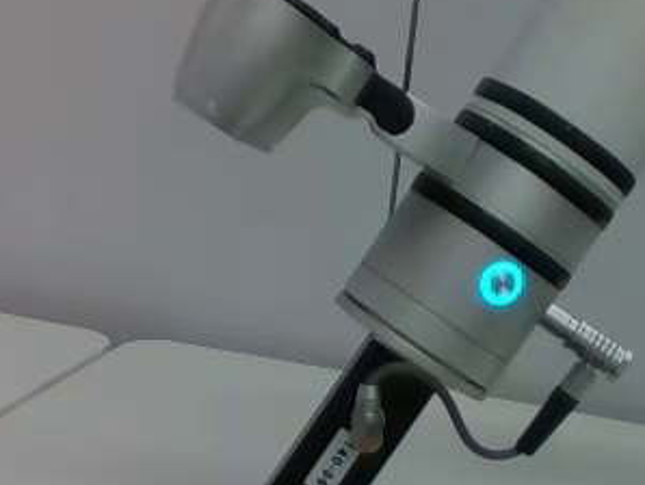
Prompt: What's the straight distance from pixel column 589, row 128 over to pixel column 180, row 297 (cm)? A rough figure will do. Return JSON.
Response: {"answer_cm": 53}

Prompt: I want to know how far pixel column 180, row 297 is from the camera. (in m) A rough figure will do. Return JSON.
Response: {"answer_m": 0.87}

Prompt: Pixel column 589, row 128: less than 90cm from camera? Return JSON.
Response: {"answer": true}

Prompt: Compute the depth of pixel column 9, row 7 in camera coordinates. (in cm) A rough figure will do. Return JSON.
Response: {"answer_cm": 86}

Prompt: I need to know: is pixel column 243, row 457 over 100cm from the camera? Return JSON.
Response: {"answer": false}

